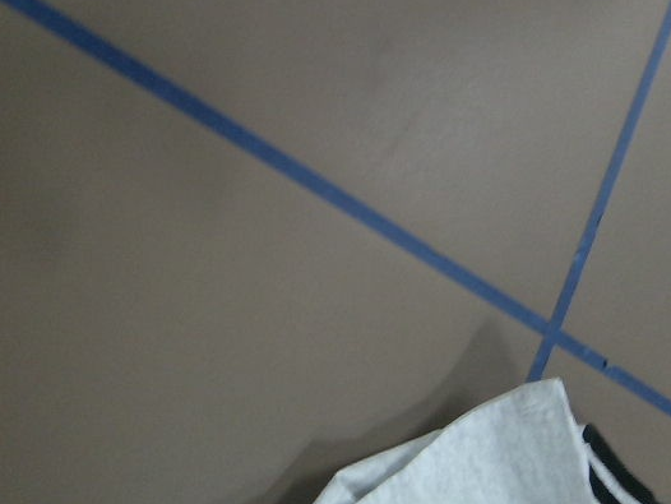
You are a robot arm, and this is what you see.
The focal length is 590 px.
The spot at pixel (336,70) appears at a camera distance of 30 centimetres.
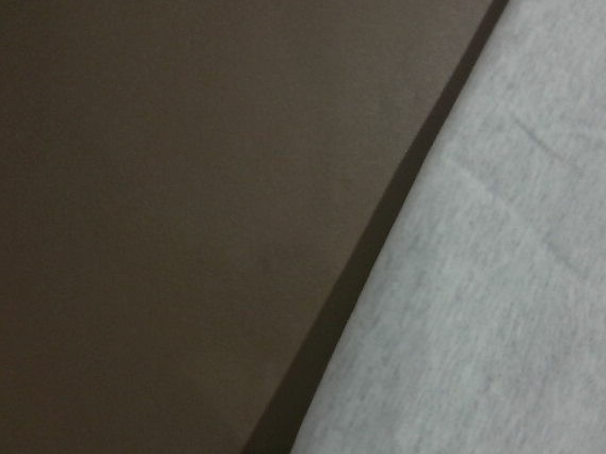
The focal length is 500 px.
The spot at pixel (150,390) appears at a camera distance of 15 centimetres.
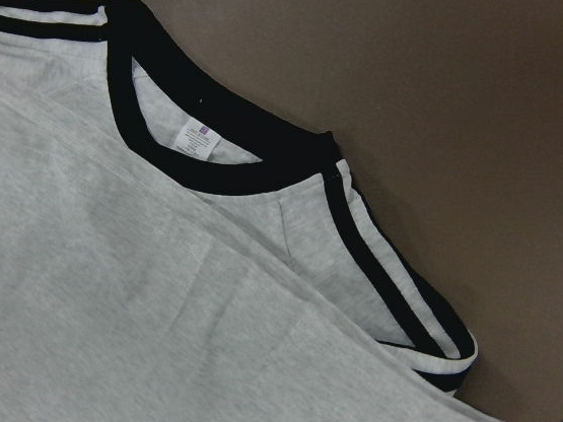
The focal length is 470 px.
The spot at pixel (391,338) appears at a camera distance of 29 centimetres.
